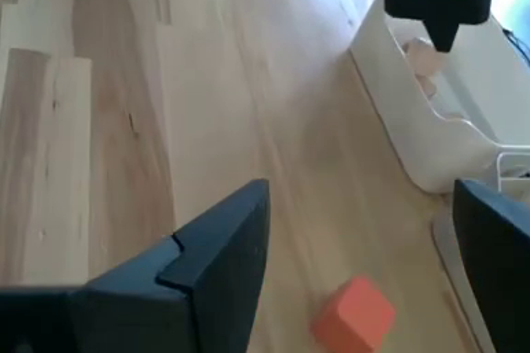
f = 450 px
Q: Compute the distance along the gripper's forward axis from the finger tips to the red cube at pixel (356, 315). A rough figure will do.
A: 0.09 meters.
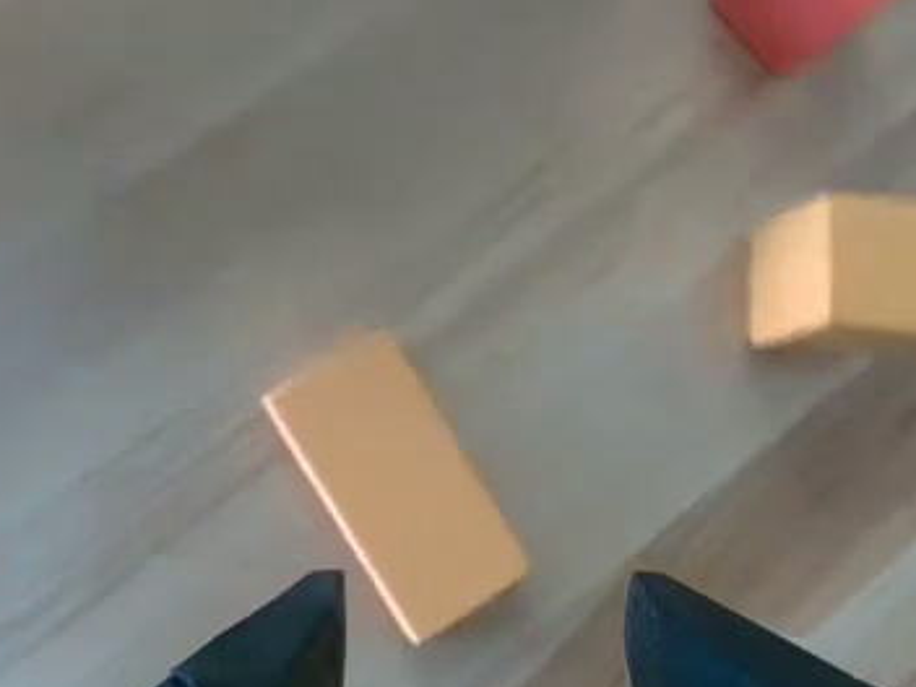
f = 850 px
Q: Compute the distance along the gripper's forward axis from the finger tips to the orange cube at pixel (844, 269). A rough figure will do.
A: 0.09 meters.
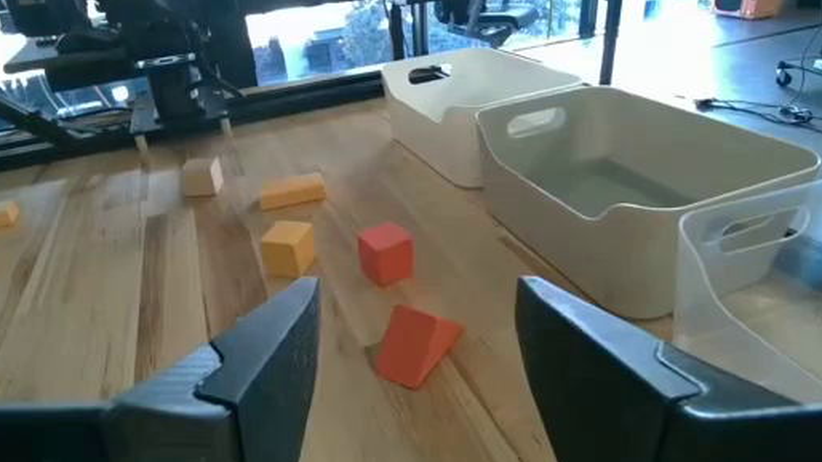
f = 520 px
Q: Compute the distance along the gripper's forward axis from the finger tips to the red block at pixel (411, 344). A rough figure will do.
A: 0.15 meters.
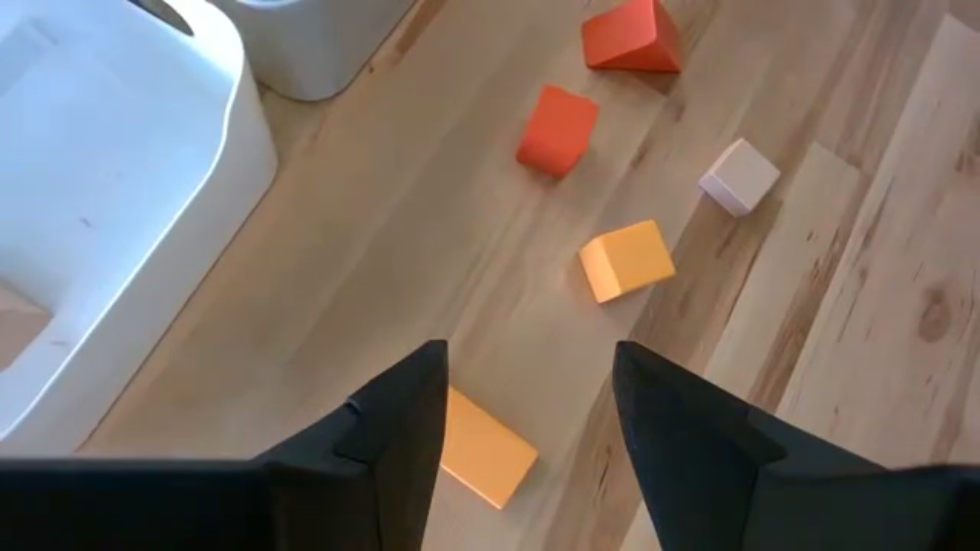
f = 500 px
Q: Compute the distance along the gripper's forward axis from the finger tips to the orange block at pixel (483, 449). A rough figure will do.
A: 0.08 meters.
